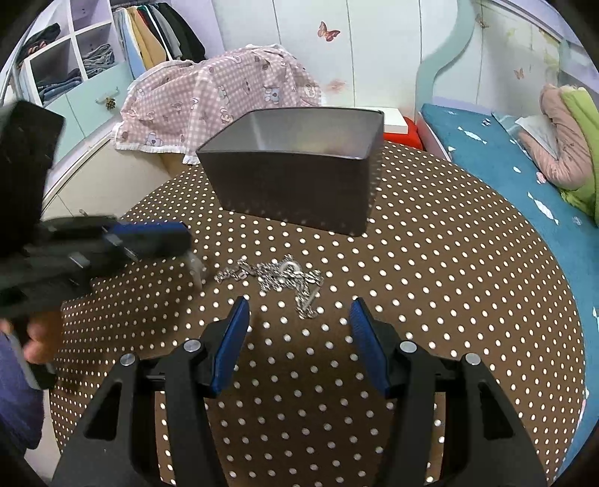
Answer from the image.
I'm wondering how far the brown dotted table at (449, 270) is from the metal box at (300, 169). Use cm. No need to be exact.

Roughly 13 centimetres in a straight line.

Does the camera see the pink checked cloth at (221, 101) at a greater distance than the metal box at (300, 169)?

yep

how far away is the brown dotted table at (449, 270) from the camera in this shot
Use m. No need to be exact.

Looks like 0.14 metres.

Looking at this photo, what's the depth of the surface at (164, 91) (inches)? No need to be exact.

About 24 inches.

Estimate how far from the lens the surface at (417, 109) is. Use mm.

Approximately 1084 millimetres.

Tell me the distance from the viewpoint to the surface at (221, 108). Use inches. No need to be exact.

It's about 25 inches away.

